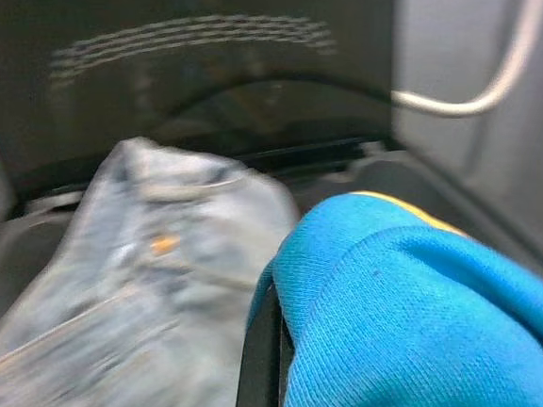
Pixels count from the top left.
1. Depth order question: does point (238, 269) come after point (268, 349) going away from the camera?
Yes
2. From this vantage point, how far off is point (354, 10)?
About 38.7 cm.
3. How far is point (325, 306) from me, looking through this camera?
Point (325, 306) sits about 6.4 cm away.
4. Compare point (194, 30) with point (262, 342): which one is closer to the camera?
The nearer one is point (262, 342).
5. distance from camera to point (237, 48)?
Depth: 38.3 cm.
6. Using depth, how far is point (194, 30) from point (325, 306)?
36.0 cm or so.
